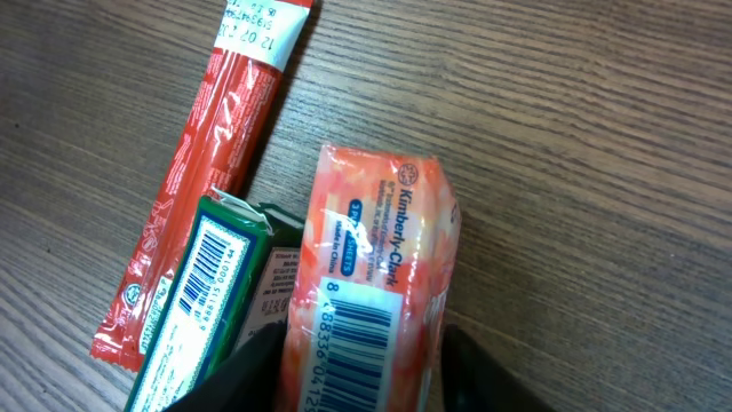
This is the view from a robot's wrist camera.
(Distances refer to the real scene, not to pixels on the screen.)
Input: Next, the distance between pixel <297, 314> and pixel <307, 385>.
Output: 1.3 cm
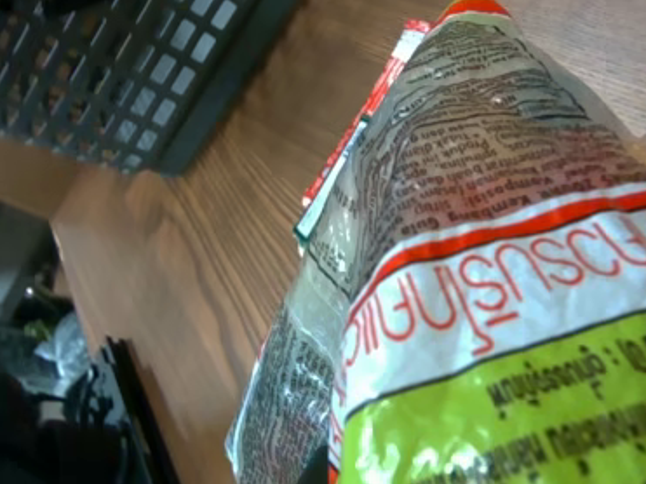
Input: Next, the distance between pixel <206, 232> and pixel <86, 141>.
Output: 14.4 cm
